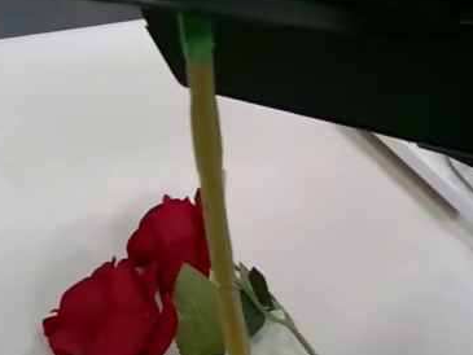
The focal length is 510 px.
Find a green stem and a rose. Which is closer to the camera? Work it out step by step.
Green stem: pixel (287, 321), depth ≈ 42.4 cm
Rose: pixel (114, 325), depth ≈ 30.6 cm
Depths: 30.6 < 42.4
Answer: rose
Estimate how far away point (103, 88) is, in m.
0.550
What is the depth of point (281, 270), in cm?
49.4
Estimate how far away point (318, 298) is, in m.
0.492
